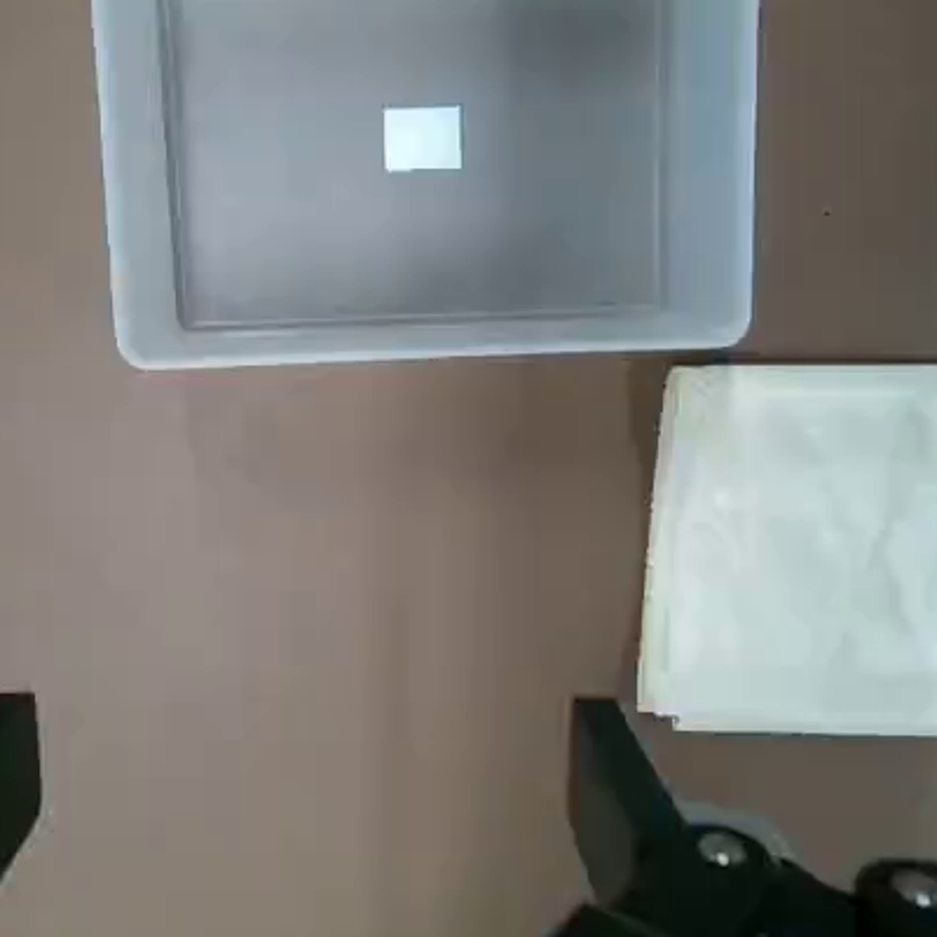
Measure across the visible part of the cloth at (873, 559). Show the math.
Actual span ≈ 23.9 cm
Opposite edges: (870, 731), (878, 368)
Apparent span = √((878 - 870)² + (731 - 368)²) = 363 px
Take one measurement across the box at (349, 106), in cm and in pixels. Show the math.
Actual span ≈ 32.5 cm
Opposite edges: (100, 115), (753, 92)
Apparent span = √((753 - 100)² + (115 - 92)²) = 653 px
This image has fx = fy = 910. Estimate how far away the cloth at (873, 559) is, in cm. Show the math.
Distance = focal length · actual span / apparent span = 910 · 23.9 / 363 = 59.9 cm
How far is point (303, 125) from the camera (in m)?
0.548
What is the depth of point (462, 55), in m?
0.541
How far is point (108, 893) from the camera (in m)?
0.622
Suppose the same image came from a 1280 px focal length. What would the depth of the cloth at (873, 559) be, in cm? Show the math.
Distance = focal length · actual span / apparent span = 1280 · 23.9 / 363 = 84.3 cm
